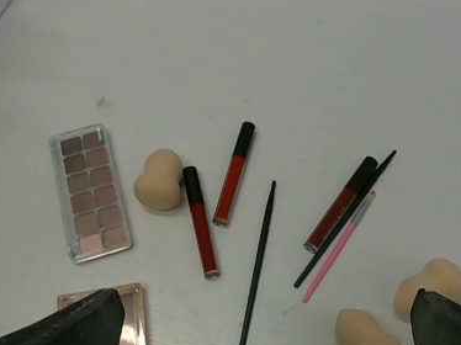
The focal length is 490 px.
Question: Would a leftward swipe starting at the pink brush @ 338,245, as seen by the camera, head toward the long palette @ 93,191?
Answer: yes

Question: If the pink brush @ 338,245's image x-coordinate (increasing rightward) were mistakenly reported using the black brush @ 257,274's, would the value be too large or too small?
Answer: too small

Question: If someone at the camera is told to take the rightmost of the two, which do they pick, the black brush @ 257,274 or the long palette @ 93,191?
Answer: the black brush

